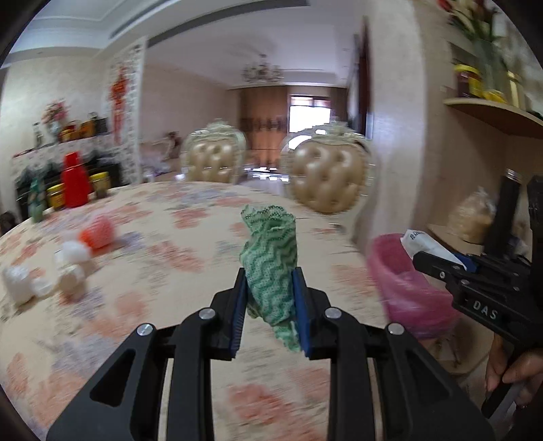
Question: How far apart are pixel x=125, y=214 and the cloth near x=269, y=261 in real space, point to point? Report lengths in cm. No need to be exact.
Answer: 63

Question: How much distance lies between pixel x=352, y=140 and pixel x=296, y=281, point to point? Report lengths in cm. No need to be exact.
Answer: 109

Question: Is pixel x=125, y=214 set back farther from the camera than the cloth near x=269, y=261?
Answer: yes

Question: I'm trying to figure out if pixel x=302, y=67 or pixel x=324, y=334 is closer to the camera. Which?
Answer: pixel x=324, y=334

Question: Which of these is closer to the viewer: pixel x=265, y=383 or pixel x=352, y=140?
Answer: pixel x=265, y=383

